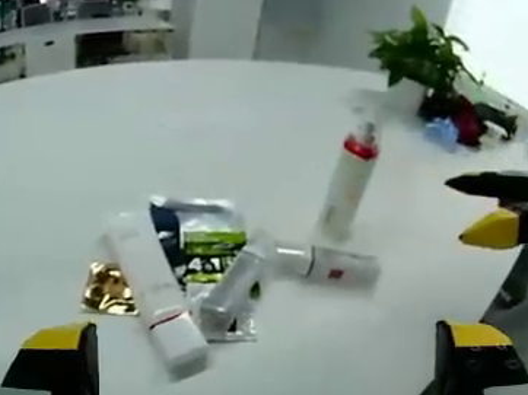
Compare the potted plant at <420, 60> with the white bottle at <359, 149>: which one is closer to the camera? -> The white bottle.
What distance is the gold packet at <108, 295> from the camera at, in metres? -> 0.268m.
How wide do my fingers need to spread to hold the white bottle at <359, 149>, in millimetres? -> 41mm.
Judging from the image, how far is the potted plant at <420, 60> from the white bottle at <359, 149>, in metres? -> 0.736m.
